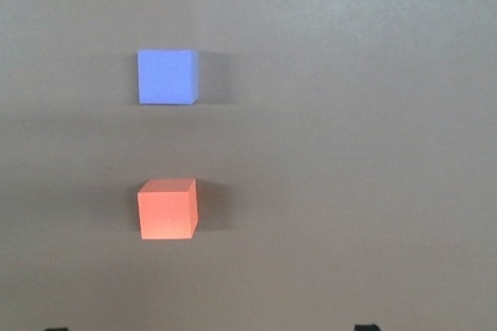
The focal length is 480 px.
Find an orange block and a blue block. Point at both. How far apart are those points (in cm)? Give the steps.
Orange block: pixel (165, 200), depth ≈ 57.6 cm
Blue block: pixel (169, 71), depth ≈ 53.6 cm
Difference across the image ≈ 14.8 cm
Depth difference = 57.6 - 53.6 = 4.0 cm
Straight-line distance = sqrt(difference across the image^2 + depth difference^2) = sqrt(14.8^2 + 4.0^2) = 15.3 cm
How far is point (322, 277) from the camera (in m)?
0.65
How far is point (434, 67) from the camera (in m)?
0.58
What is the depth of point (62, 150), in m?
0.63
